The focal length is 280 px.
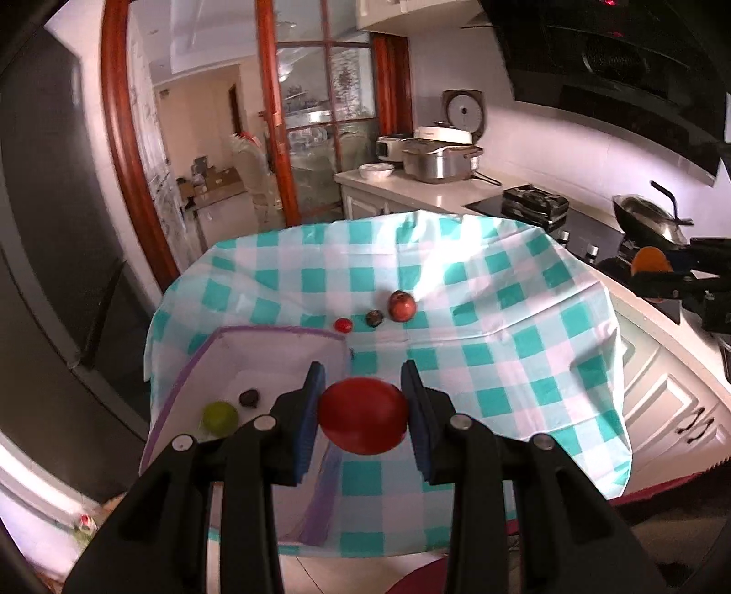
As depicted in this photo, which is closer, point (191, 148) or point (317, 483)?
point (317, 483)

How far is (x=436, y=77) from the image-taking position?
1122 millimetres

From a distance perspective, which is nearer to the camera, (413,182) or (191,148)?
(413,182)

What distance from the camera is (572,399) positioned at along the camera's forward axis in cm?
38.7

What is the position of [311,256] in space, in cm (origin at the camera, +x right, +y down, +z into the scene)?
(-12.2, -10.4, 64.2)

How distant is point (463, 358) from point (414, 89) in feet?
5.116

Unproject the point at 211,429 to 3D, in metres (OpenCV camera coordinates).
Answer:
(-0.244, 0.205, 0.370)

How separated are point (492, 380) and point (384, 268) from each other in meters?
0.345

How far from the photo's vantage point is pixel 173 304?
0.414 m

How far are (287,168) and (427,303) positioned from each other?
1.067 m

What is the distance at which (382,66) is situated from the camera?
3.911 feet

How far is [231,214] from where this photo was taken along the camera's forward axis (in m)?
3.421

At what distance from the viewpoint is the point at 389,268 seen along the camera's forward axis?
651 millimetres

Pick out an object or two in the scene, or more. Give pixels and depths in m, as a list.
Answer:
- red tomato (362,423): 0.094 m
- purple box (194,363): 0.394 m

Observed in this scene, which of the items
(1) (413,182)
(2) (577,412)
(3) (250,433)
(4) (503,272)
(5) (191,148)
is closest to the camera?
(3) (250,433)

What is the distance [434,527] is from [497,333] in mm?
392

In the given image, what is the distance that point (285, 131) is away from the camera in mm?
1163

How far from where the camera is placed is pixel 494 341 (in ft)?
1.737
